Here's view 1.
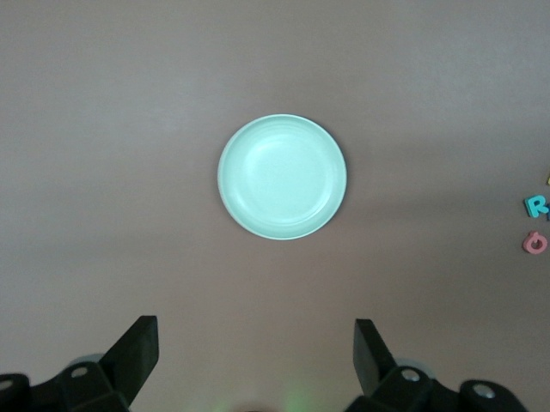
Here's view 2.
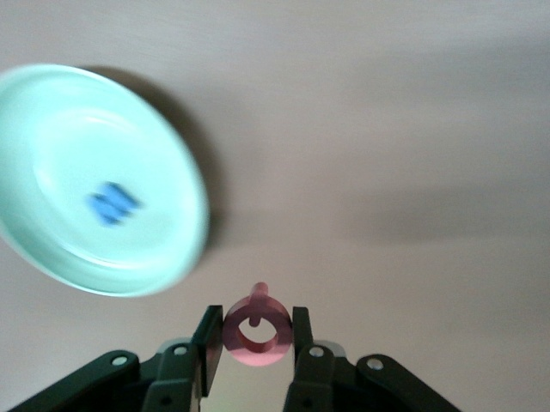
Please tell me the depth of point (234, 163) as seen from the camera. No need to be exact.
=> Approximately 26 cm
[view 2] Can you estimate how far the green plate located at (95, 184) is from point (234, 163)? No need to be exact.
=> Approximately 13 cm
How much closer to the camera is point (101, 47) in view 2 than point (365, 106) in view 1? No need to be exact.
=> 27 cm
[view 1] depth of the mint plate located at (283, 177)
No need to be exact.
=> Approximately 54 cm
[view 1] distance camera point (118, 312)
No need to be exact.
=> Approximately 63 cm
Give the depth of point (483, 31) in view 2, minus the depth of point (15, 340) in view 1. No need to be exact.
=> -45 cm
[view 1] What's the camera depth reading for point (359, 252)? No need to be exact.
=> Approximately 57 cm
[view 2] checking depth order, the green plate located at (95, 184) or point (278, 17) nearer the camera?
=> Point (278, 17)
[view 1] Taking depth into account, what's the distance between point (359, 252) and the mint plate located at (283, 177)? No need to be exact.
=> Approximately 18 cm
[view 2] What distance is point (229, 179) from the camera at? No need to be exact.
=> Approximately 27 cm
